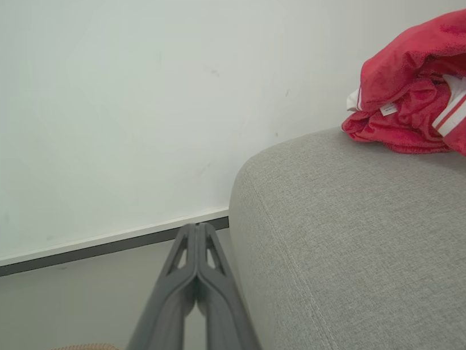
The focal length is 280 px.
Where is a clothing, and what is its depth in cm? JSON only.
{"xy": [440, 95], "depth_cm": 26.3}
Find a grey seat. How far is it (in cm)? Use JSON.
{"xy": [377, 244], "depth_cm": 23.4}
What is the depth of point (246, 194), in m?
0.412
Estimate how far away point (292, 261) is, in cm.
27.4
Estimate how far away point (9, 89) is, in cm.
58.3
